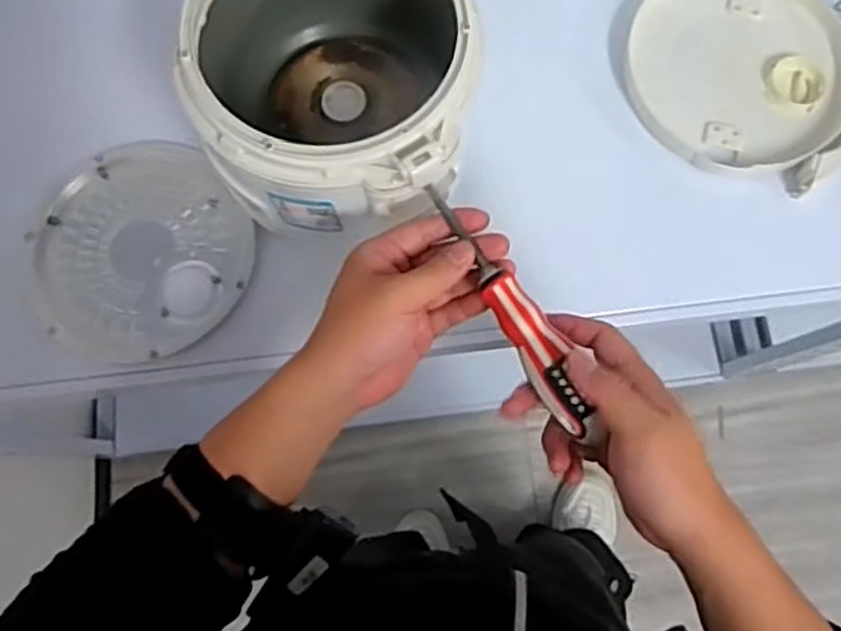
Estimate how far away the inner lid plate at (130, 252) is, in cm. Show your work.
Endpoints: (32, 250), (256, 250)
Actual size ≈ 18.6 cm
Size in the image = 256 − 32 = 224 px
Focal length ≈ 770 px
Distance from the camera = focal length × actual size ÷ size in the image = 770 × 18.6 ÷ 224 = 63.9 cm
